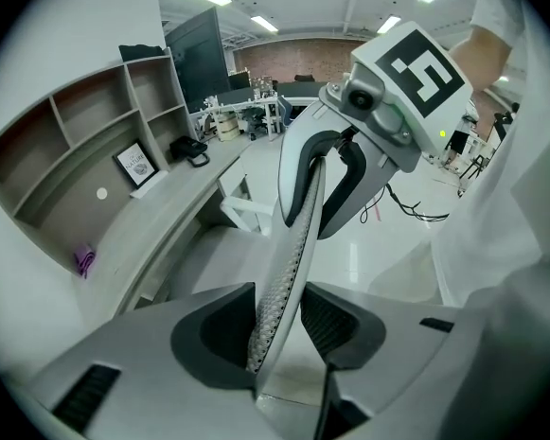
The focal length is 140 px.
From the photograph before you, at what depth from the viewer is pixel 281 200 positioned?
11.8 cm

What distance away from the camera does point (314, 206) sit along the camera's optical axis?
10.7 cm

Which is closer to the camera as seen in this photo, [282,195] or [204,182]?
[282,195]

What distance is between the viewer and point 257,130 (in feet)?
9.205

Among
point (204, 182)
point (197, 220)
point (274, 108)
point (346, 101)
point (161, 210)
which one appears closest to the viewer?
point (346, 101)

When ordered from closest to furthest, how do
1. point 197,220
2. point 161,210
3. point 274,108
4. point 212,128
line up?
point 161,210 < point 197,220 < point 274,108 < point 212,128

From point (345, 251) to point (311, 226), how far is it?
1067 mm

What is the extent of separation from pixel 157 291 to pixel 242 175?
0.812 meters

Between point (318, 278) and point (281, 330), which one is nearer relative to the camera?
point (281, 330)

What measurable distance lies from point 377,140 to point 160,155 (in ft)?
2.725

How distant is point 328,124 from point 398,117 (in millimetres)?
58

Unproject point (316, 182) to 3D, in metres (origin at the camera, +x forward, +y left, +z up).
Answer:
(0.118, -0.036, 0.033)

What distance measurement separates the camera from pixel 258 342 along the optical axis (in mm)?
86

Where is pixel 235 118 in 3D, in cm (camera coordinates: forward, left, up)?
(277.0, 93.1, 229.9)

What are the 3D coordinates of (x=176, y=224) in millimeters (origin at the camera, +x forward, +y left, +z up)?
(425, 326, -19)

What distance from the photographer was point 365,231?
1078mm

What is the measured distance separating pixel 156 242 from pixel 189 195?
19.8cm

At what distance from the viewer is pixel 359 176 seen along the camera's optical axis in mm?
104

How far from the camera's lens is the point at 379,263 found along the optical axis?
89.4 cm

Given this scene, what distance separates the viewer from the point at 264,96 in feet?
6.629

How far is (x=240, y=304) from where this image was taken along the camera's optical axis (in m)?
0.089

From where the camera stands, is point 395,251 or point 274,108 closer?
point 395,251

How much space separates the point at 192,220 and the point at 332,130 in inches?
36.15
